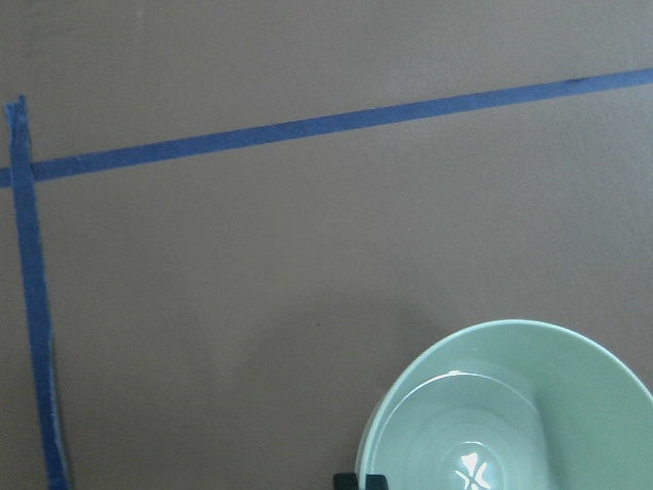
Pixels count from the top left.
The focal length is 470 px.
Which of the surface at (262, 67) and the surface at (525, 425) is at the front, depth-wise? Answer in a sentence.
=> The surface at (525, 425) is closer to the camera.
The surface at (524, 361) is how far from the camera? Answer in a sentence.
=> It's about 20.3 centimetres away.
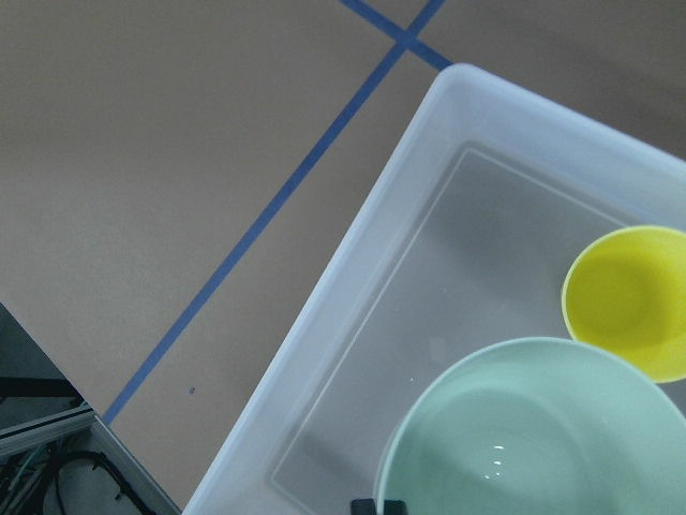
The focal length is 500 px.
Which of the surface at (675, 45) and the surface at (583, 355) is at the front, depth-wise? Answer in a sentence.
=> The surface at (583, 355) is closer to the camera.
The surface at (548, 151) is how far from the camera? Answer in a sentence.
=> It's about 30.1 centimetres away.
